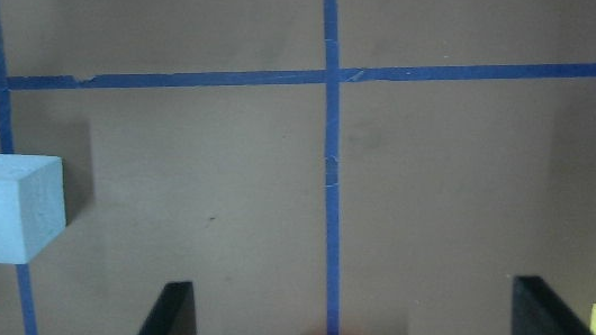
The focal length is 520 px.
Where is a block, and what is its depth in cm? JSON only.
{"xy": [6, 197], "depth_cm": 34.2}
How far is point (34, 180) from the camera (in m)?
0.360
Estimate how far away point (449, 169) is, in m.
0.395
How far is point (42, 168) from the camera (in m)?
0.371
